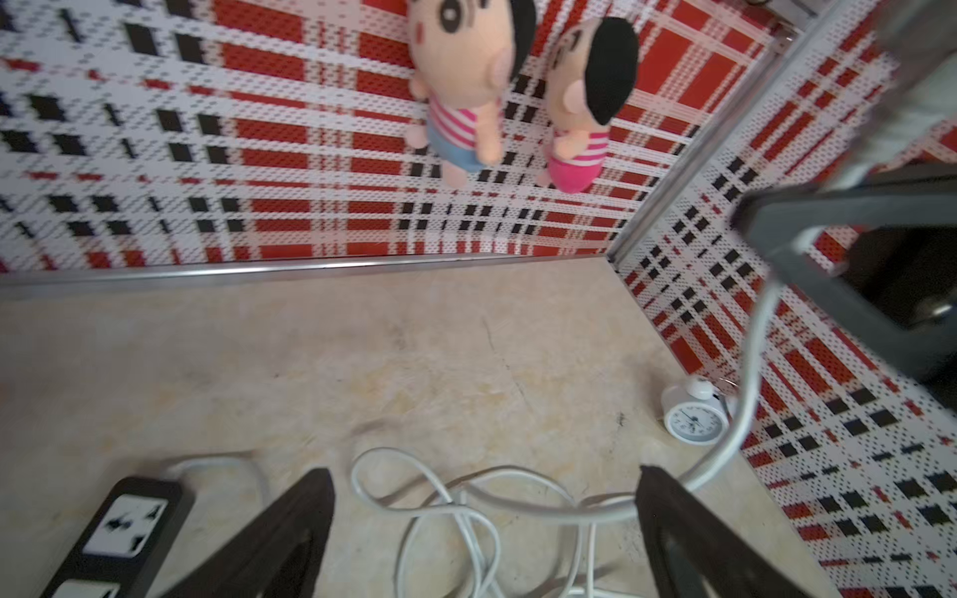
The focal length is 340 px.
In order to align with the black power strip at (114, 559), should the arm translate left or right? left
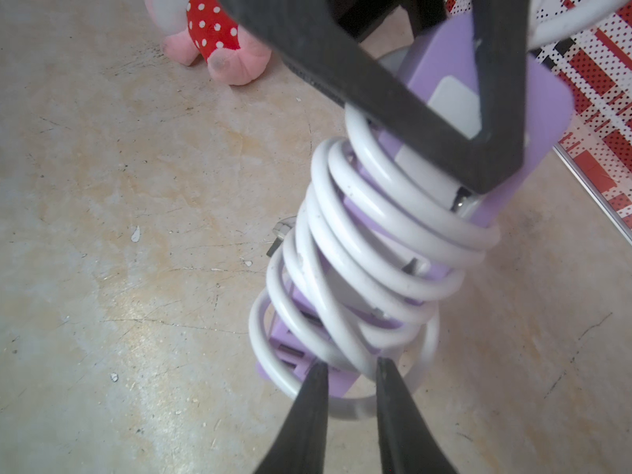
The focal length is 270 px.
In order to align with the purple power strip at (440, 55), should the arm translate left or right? right
